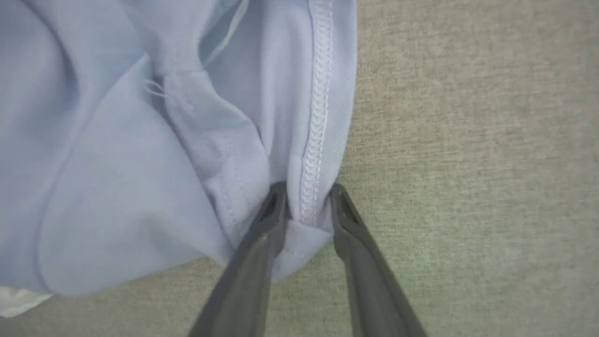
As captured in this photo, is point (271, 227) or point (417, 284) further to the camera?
point (417, 284)

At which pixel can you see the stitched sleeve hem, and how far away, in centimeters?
(318, 116), 9.1 centimeters

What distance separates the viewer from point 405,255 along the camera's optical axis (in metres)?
0.095

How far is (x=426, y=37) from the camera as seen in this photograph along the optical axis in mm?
91

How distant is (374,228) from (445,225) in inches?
1.12

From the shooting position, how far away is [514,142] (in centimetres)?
8.7

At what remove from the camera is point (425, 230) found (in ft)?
0.307

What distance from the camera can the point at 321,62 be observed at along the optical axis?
3.50 inches

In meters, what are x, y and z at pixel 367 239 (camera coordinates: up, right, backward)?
(-0.021, 0.020, -0.067)

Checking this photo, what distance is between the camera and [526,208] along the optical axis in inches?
3.50

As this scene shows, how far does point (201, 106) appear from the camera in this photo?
9.6cm

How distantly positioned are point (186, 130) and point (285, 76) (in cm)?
4.9

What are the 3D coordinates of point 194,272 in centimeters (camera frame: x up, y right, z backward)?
(-4.6, -4.6, -10.0)

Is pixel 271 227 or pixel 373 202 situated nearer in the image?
pixel 271 227

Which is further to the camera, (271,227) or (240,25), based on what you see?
(240,25)

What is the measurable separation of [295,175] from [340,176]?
2.0 cm

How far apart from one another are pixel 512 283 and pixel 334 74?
113 millimetres

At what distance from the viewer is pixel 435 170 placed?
0.092 meters
